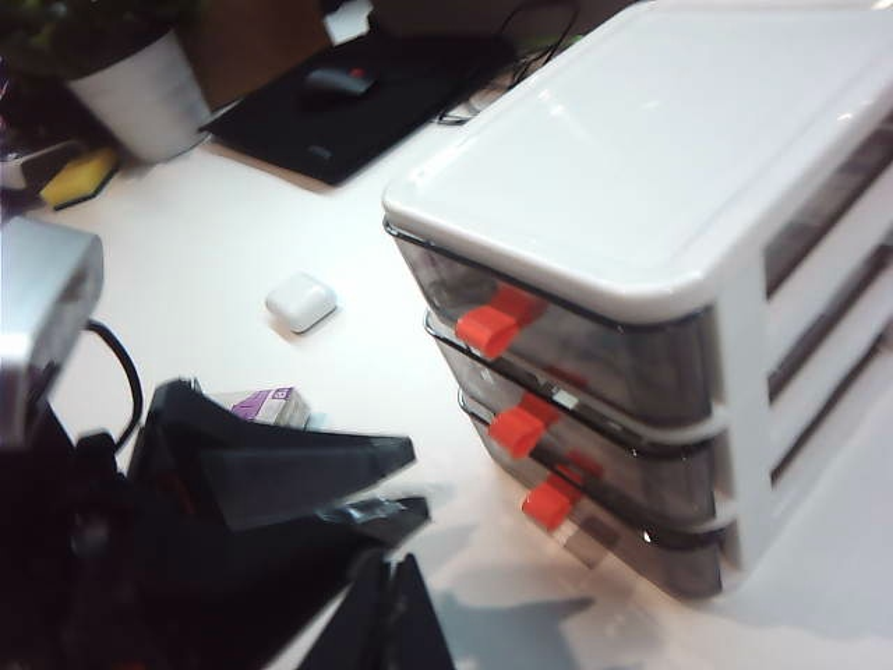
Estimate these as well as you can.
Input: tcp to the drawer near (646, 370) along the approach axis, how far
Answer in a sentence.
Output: Along the gripper's pointing direction, the drawer near (646, 370) lies ahead of the fingertips by 7.8 cm.
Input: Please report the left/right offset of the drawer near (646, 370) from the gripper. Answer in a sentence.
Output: The left/right gap between the gripper fingers and the drawer near (646, 370) measures 5.9 cm to the right.
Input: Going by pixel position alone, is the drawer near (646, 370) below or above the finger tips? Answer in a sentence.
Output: In the shot, the drawer near (646, 370) is above the finger tips.
